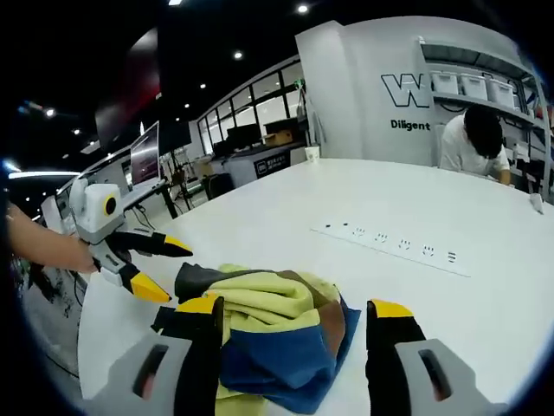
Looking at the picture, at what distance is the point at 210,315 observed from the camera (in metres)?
0.07

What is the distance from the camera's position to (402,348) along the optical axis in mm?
46
